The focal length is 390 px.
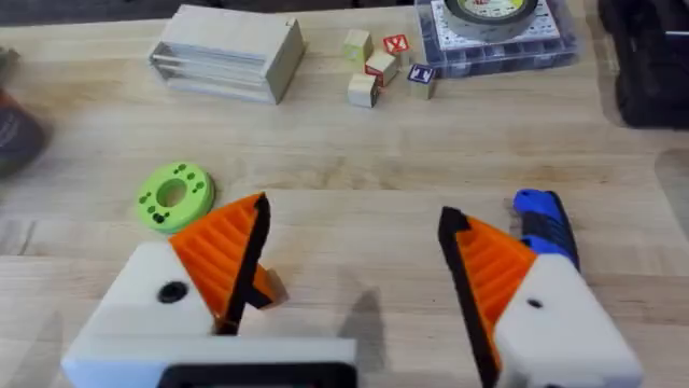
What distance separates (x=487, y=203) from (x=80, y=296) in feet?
1.508

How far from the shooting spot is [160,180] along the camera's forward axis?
1.543ft

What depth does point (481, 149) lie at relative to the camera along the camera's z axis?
46.3 cm

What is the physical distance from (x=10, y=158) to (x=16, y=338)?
23.3 centimetres

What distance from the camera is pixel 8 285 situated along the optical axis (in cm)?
45.0

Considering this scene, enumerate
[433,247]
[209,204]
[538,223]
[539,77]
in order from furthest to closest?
[539,77] → [209,204] → [433,247] → [538,223]

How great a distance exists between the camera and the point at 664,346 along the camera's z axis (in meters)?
0.349

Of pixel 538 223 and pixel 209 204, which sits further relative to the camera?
pixel 209 204

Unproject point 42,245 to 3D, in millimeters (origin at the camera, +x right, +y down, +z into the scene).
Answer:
(-367, 69, 470)

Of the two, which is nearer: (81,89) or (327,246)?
(327,246)

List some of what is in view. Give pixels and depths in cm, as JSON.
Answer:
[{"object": "blue screwdriver", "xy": [543, 220], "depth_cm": 37.8}, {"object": "lime-green disc", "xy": [172, 196], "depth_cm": 47.7}]

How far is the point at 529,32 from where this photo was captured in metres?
0.494

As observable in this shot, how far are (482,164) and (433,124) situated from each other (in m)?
0.079

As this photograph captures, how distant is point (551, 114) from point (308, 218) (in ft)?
1.039

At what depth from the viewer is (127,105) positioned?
0.564 meters

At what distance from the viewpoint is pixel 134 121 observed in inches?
21.57

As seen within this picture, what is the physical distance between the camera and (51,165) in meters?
0.528

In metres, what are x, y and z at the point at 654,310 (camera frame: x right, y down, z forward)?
(0.282, 0.114, 0.363)
